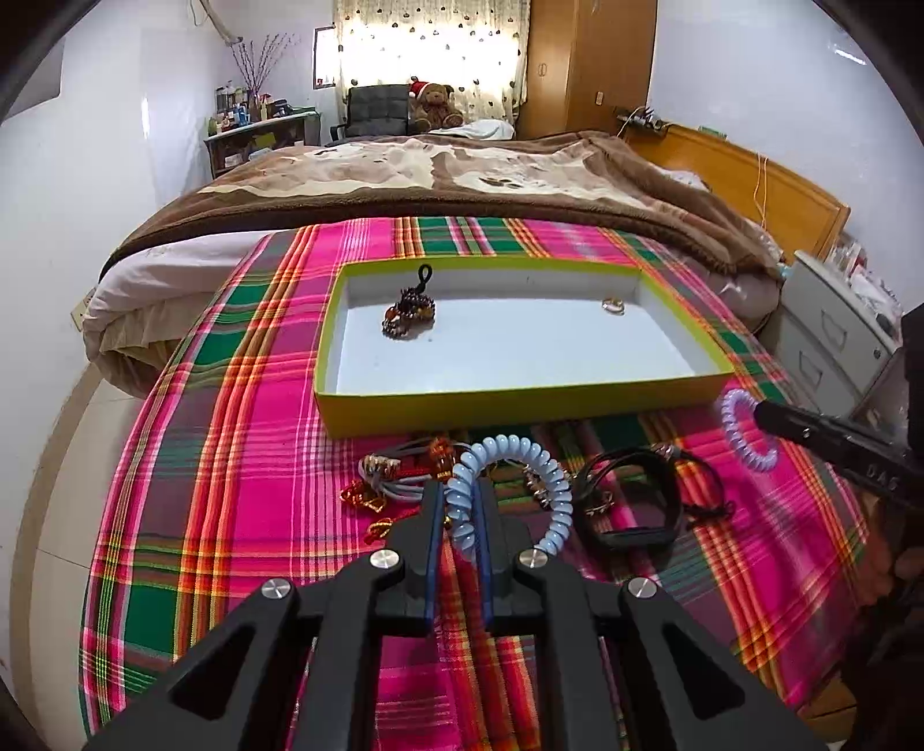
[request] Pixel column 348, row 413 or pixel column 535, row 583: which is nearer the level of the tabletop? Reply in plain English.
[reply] It's pixel column 348, row 413.
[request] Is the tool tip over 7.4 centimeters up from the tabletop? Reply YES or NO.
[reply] NO
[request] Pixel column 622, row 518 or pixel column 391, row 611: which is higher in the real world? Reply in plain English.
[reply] Pixel column 391, row 611 is higher.
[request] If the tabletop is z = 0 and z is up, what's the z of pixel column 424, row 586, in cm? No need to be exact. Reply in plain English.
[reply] Its height is 7 centimeters.
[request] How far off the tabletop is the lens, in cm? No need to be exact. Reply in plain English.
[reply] The camera is at 16 centimeters.
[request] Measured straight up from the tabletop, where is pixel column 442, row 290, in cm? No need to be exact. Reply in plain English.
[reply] Its height is 0 centimeters.
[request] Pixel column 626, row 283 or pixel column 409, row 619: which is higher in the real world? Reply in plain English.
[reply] Pixel column 409, row 619 is higher.
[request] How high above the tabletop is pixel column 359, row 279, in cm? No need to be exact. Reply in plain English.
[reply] Its height is 2 centimeters.
